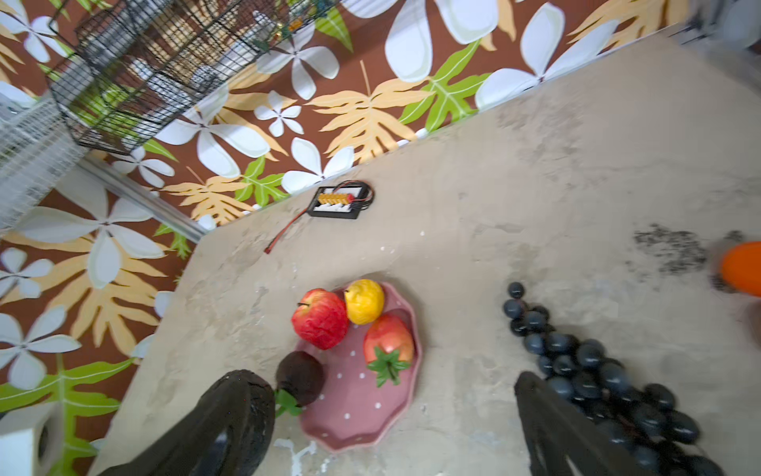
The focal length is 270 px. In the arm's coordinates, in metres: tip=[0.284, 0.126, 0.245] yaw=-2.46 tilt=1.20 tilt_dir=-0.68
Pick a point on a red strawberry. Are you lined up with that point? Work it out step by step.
Red strawberry: at (389, 341)
Going straight down, the gripper lands at: (495, 442)
Gap right in the image ≈ -0.080 m
Gap up in the image ≈ 0.083 m
Image right, in the arm's axes = (cos(yaw), sin(yaw)) = (cos(-2.46), sin(-2.46)) = (-0.777, -0.630)
Image up, in the arm's axes = (-sin(yaw), cos(yaw)) = (0.630, -0.777)
Move = gap right · image right + gap up · image up = -0.080 · (-0.777, -0.630) + 0.083 · (0.630, -0.777) = (0.114, -0.014) m
New position = tip + move = (0.284, 0.126) + (0.114, -0.014) = (0.398, 0.112) m
Distance to move = √(0.114² + (-0.014)²) = 0.115 m
Lined up (within 0.02 m)? 0.115 ≥ 0.02, so no
